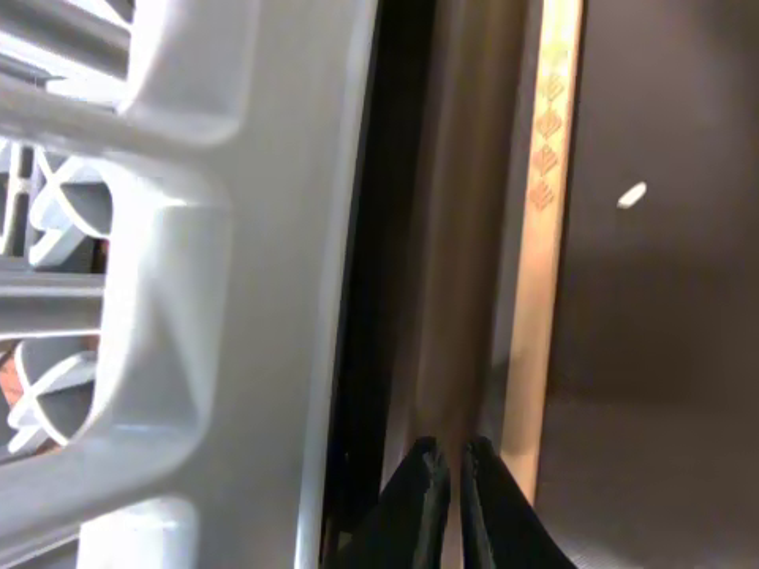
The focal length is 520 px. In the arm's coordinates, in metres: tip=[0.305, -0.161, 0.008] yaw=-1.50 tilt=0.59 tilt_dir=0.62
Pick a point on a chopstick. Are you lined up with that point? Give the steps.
Chopstick: pixel (544, 237)
Going straight down, the gripper lands at: (451, 457)
Offset right in the picture: about 0.018 m
Offset up in the picture: about 0.043 m
Picture right, in the arm's axes = (cos(yaw), sin(yaw)) = (cos(-1.50), sin(-1.50)) = (0.071, -0.997)
Picture up, in the arm's axes = (-sin(yaw), cos(yaw)) = (0.997, 0.071)
Move = offset right * picture right + offset up * picture up = 0.018 * (0.071, -0.997) + 0.043 * (0.997, 0.071) = (0.044, -0.015) m
Target = tip + move = (0.305, -0.161) + (0.044, -0.015) = (0.349, -0.176) m
Distance to move = sqrt(0.044^2 + (-0.015)^2) = 0.046 m
Lined up (within 0.02 m)? 0.046 >= 0.02, so no
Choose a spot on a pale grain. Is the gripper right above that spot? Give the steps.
Pale grain: pixel (631, 196)
Going straight down, the gripper lands at: (451, 457)
Offset right in the picture: about 0.034 m
Offset up in the picture: about 0.051 m
Picture right, in the arm's axes = (cos(yaw), sin(yaw)) = (cos(-1.50), sin(-1.50)) = (0.071, -0.997)
Picture up, in the arm's axes = (-sin(yaw), cos(yaw)) = (0.997, 0.071)
Move = offset right * picture right + offset up * picture up = 0.034 * (0.071, -0.997) + 0.051 * (0.997, 0.071) = (0.053, -0.030) m
Target = tip + move = (0.305, -0.161) + (0.053, -0.030) = (0.358, -0.191) m
Distance to move = sqrt(0.053^2 + (-0.030)^2) = 0.061 m
Lined up (within 0.02 m)? 0.061 >= 0.02, so no
